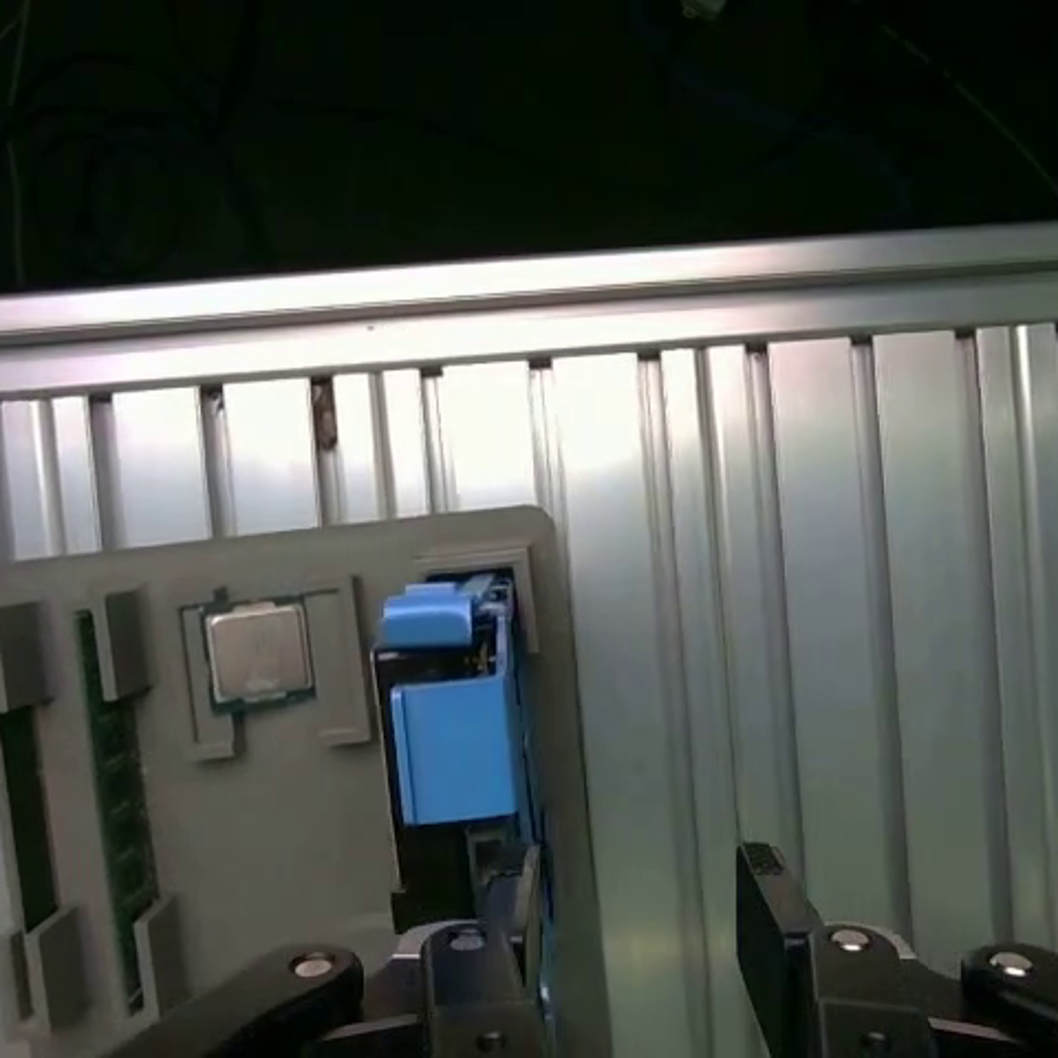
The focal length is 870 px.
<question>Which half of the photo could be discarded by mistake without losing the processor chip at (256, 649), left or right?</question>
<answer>right</answer>
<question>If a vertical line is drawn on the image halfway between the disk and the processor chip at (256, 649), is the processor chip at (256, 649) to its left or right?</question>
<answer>left</answer>
